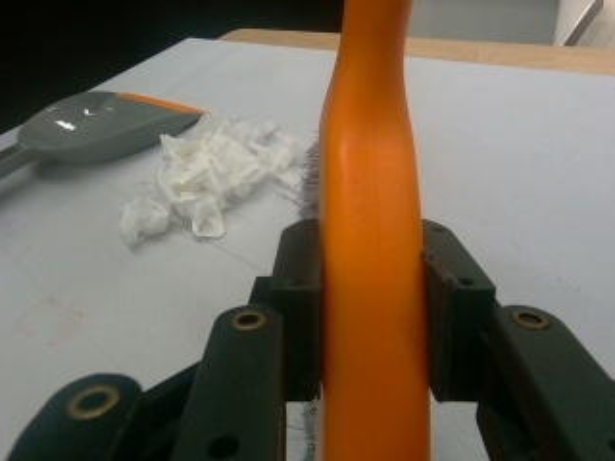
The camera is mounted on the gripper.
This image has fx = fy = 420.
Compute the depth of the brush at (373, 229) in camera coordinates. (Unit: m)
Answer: It's about 0.087 m away.
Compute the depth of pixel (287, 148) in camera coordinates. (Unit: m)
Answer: It's about 0.348 m away.
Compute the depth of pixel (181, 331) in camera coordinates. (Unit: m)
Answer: It's about 0.239 m away.
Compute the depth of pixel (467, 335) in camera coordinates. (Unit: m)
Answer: It's about 0.075 m away.
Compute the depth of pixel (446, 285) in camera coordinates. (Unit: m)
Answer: It's about 0.075 m away.
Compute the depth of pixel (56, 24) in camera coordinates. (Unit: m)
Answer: It's about 0.566 m away.
